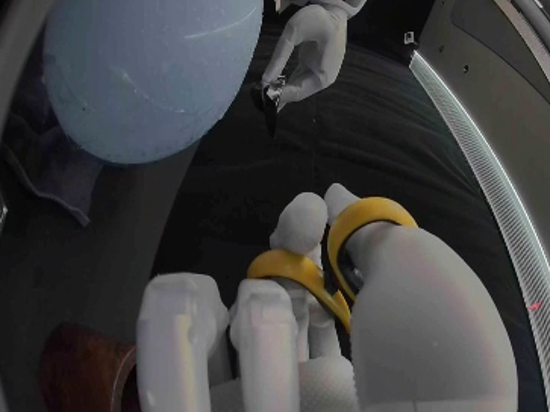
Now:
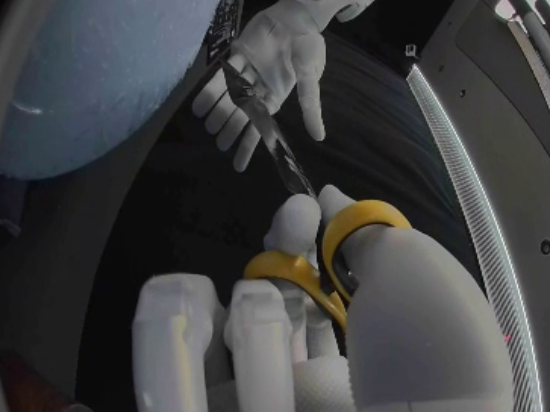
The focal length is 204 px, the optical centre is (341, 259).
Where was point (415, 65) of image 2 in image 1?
[416, 52]
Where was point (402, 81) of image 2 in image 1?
[405, 69]
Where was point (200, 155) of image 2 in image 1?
[227, 171]
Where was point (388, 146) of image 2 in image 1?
[399, 134]
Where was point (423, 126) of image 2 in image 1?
[431, 109]
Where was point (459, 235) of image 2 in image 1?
[479, 209]
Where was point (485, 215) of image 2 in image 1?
[502, 185]
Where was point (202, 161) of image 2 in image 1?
[229, 176]
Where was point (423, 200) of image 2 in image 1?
[439, 180]
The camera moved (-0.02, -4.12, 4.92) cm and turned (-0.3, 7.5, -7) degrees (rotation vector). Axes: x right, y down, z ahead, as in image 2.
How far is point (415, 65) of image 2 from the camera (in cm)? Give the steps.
Same point in image 1: (416, 52)
Lens distortion: too large to triangulate
Depth by eye ≈ 193.2 cm
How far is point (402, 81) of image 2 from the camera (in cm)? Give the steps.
Same point in image 1: (405, 69)
Lens distortion: too large to triangulate
Depth by eye ≈ 195.6 cm
